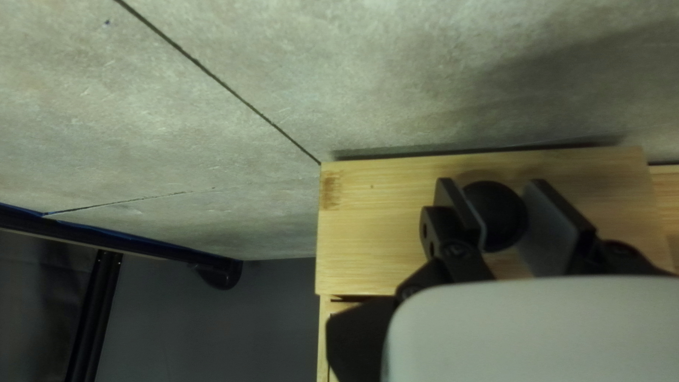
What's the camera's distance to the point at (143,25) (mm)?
124 mm
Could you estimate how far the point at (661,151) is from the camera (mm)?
204 mm
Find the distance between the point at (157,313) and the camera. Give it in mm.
703 mm
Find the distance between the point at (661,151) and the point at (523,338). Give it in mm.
200 mm
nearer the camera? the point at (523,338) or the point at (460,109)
the point at (523,338)
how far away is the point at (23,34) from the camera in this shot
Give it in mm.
130 mm
